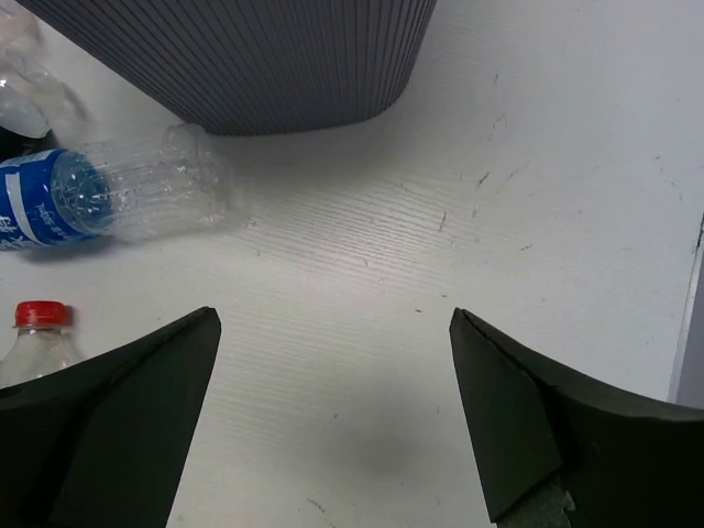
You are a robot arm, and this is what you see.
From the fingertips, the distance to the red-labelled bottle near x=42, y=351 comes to 293 millimeters.
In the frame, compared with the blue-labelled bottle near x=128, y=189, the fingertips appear lower.
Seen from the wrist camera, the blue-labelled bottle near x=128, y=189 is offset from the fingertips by 170 millimeters to the left.
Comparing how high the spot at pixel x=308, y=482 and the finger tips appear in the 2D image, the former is lower.
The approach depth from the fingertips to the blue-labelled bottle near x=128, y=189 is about 177 millimeters.
